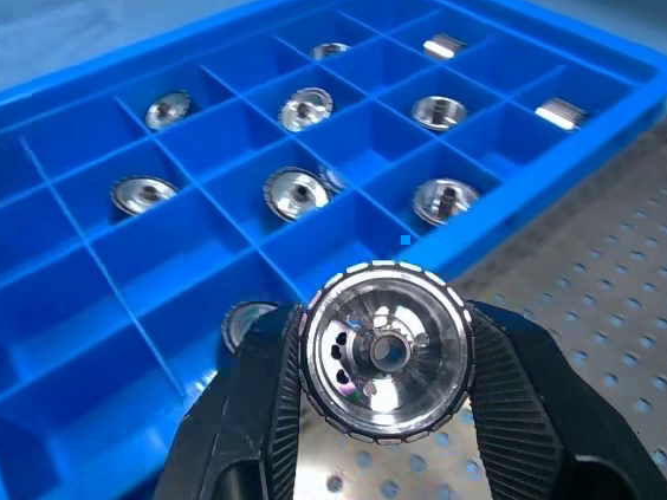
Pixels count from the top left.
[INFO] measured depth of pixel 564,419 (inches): 2.5
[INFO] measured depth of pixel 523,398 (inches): 2.8
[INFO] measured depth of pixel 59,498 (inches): 4.9
